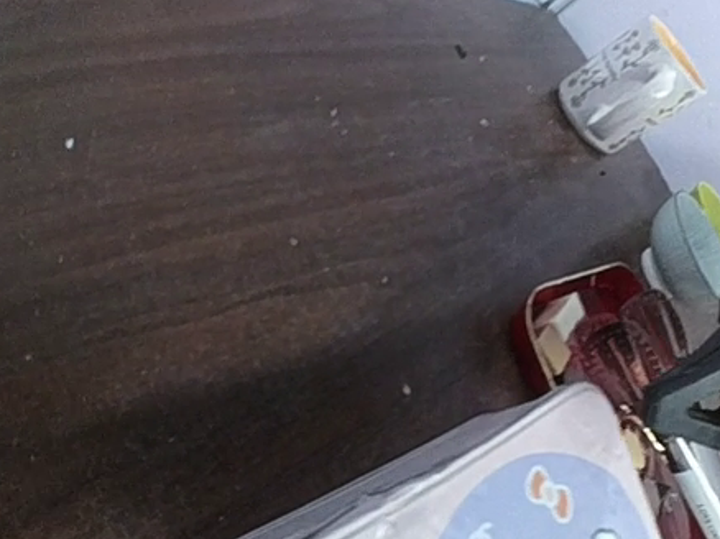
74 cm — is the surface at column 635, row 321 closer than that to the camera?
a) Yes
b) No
a
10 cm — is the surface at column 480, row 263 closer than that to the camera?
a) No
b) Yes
a
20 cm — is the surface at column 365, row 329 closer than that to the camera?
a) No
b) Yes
a
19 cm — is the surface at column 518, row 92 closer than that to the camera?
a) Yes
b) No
b
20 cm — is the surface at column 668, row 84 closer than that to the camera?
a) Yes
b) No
b
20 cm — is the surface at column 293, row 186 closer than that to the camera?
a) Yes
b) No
b
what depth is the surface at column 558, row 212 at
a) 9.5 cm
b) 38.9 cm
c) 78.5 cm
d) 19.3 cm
b
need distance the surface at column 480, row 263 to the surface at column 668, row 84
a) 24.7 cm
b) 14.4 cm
a
